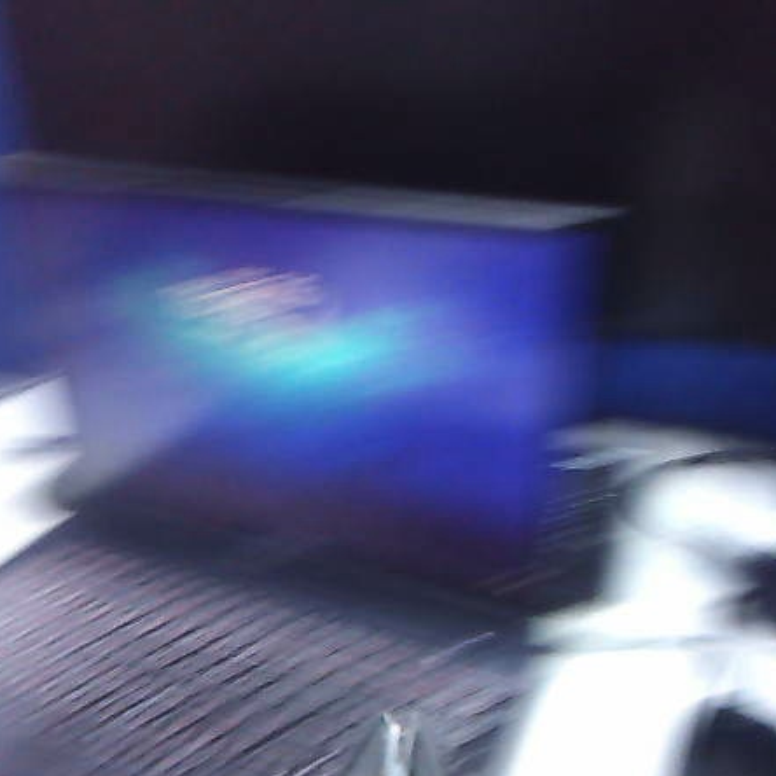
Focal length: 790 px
If we only count the gripper's forward direction, how far is the laptop from the fingertips? Use cm. Roughly is fine. Reply in plain English.
Ignoring sideways offset, the laptop is ahead of the fingertips along the gripper's axis by 29 centimetres.
Which direction, left or right, aligns the end effector with the laptop? Reply in plain English.
To reach the laptop, the hand has to go left.
